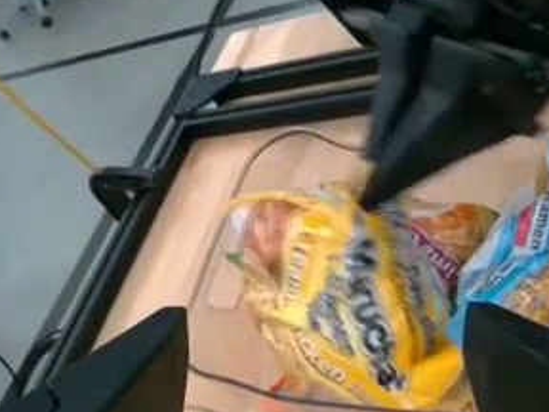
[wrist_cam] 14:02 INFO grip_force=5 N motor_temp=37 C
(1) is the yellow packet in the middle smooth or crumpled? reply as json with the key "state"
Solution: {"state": "crumpled"}
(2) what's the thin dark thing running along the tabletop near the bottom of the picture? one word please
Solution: cable
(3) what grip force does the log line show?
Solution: the log line shows a grip force of 5 N.
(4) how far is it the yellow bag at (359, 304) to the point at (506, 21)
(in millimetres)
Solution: 133 millimeters
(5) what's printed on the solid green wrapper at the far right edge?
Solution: the wrapper at the far right edge isn't green, it's mostly light blue.
